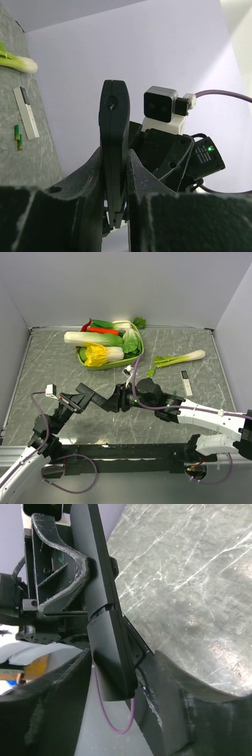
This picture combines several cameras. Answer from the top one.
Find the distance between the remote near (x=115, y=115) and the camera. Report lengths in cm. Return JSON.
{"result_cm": 9.1}
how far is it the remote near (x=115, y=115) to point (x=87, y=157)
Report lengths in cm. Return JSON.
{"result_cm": 77.6}
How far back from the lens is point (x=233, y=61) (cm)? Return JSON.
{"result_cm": 91.1}
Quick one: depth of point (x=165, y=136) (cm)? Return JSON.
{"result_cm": 26.6}
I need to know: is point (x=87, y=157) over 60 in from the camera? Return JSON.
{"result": false}
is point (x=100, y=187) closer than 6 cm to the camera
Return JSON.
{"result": false}
